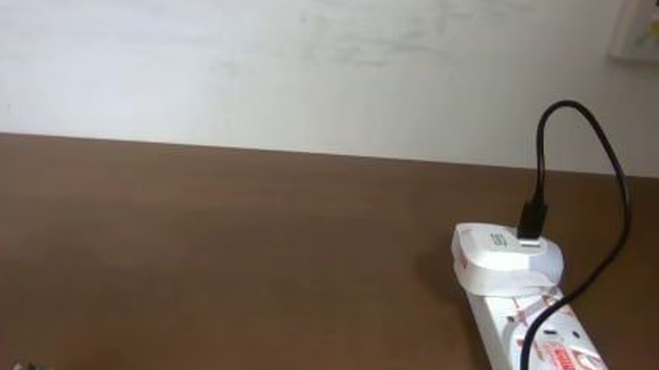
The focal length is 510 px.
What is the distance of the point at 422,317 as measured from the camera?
37.4 centimetres

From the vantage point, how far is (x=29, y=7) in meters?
0.547

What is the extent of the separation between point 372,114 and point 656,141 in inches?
13.53

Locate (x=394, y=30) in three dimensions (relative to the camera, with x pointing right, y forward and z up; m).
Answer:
(0.070, 0.569, 0.167)

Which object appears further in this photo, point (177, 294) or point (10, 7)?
point (10, 7)

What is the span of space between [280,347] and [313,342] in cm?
2.3

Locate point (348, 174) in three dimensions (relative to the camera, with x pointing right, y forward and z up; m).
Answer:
(0.021, 0.586, 0.011)

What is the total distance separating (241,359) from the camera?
320 mm

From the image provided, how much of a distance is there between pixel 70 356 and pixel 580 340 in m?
0.324

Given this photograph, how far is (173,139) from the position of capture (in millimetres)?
619

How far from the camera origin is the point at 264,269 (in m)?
0.408

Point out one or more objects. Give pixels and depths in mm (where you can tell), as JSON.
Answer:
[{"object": "charger cable", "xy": [617, 166]}, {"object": "socket", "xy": [553, 342], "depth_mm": 324}]

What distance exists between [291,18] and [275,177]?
173mm

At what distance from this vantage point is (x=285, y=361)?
0.322m

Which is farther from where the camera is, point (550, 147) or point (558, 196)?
point (550, 147)

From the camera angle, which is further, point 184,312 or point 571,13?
point 571,13

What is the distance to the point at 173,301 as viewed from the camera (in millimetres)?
364

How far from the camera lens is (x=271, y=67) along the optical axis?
58.3 centimetres
